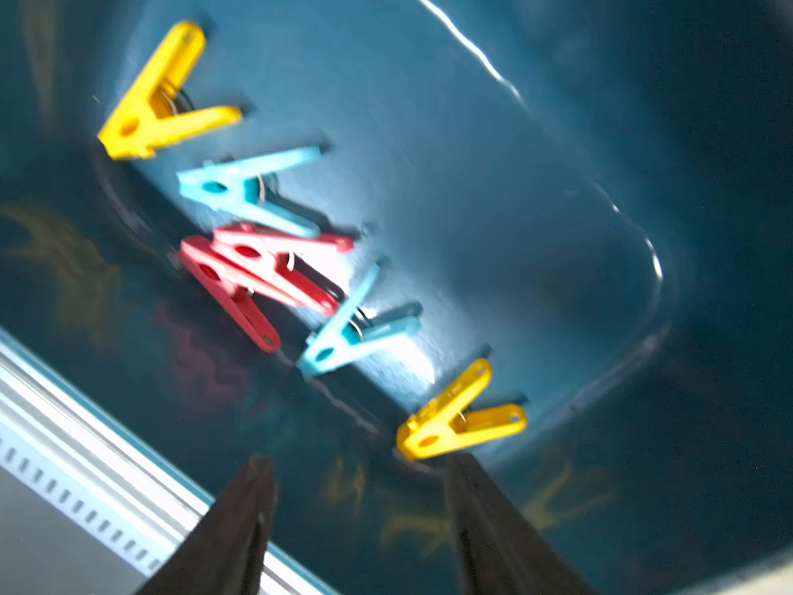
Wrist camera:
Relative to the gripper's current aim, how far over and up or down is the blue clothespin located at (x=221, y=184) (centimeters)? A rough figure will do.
Translate 5 cm left and 6 cm up.
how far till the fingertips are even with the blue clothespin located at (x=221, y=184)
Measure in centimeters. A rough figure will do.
Approximately 7 cm.
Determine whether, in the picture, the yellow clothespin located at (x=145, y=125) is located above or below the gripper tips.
In the picture, the yellow clothespin located at (x=145, y=125) is above the gripper tips.
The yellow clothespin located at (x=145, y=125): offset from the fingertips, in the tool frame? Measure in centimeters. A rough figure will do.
Using the gripper's own axes, the move from the fingertips to the yellow clothespin located at (x=145, y=125) is 8 cm left, 8 cm up and 7 cm forward.
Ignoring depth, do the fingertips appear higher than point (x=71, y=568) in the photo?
Yes.
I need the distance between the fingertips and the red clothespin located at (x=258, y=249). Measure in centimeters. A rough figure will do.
About 9 cm from the red clothespin located at (x=258, y=249).
